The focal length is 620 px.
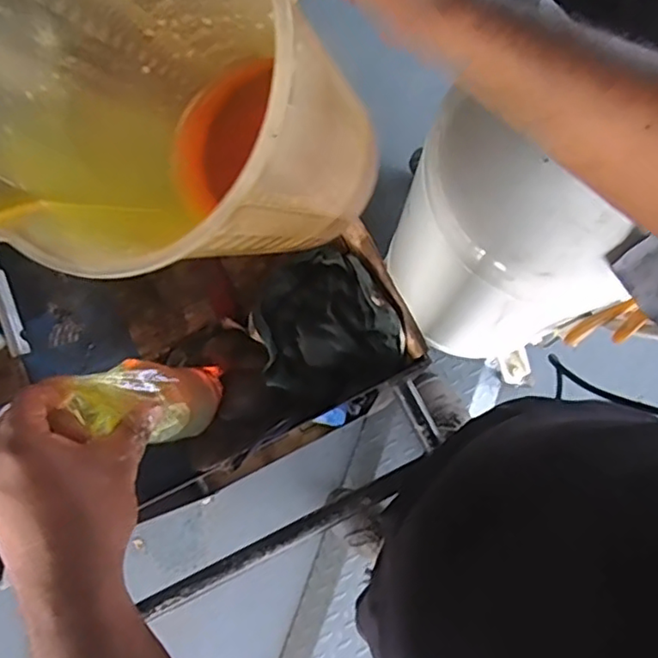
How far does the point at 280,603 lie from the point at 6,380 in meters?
0.93

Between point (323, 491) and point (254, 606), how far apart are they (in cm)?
28.2

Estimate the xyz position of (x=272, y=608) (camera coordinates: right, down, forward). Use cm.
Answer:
(-12.3, 61.1, 134.5)

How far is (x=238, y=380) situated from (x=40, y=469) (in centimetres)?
29.5

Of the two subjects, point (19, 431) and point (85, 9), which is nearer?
point (19, 431)

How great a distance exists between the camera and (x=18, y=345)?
635mm

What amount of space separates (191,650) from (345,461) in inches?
19.48

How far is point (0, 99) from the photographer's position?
356mm

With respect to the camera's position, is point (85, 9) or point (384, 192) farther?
point (384, 192)

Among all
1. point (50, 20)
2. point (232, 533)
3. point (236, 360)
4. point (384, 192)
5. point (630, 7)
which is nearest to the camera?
point (50, 20)

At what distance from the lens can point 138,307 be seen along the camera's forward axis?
657 mm

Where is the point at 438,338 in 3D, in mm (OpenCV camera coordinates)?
(243, 20, 1366)

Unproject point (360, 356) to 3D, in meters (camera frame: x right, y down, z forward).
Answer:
(0.031, 0.028, 0.612)

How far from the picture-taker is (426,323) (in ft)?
4.45

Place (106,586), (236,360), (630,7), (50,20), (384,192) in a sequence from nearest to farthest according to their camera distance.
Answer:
1. (106,586)
2. (50,20)
3. (630,7)
4. (236,360)
5. (384,192)

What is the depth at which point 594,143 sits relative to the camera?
33.5 centimetres

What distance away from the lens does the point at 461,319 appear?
1.32 meters

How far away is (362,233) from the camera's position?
2.019ft

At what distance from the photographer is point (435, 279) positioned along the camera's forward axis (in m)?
1.29

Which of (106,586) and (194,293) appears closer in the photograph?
(106,586)

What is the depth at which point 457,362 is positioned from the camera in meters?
1.40

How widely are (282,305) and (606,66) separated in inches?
14.78

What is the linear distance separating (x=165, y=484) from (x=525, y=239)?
51.4 cm
